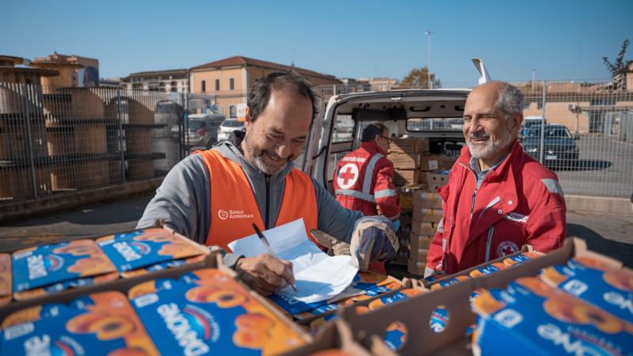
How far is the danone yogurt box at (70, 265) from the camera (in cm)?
105.1
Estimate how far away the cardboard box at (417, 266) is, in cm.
529.3
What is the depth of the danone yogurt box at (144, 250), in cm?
117.6
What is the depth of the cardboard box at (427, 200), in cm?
502.0
